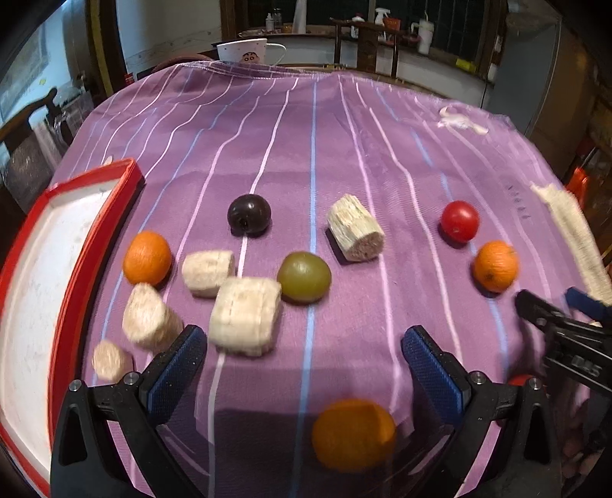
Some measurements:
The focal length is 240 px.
Placing cropped thumbnails of the red tomato at pixel 460,221 and the dark plum side by side in their original left-to-right order, which would be at the right end, the dark plum or the red tomato at pixel 460,221?
The red tomato.

If the red tomato at pixel 460,221 stays put and the green grape at pixel 304,277 is nudged sideways toward it, is the green grape at pixel 304,277 nudged right or left?
Right.

